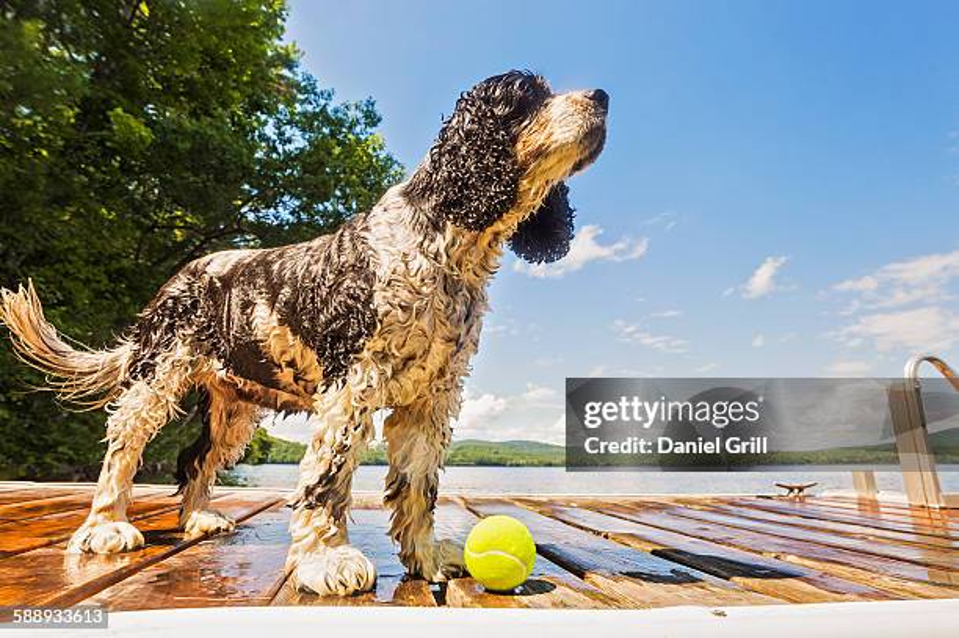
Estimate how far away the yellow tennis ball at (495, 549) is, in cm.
40.3
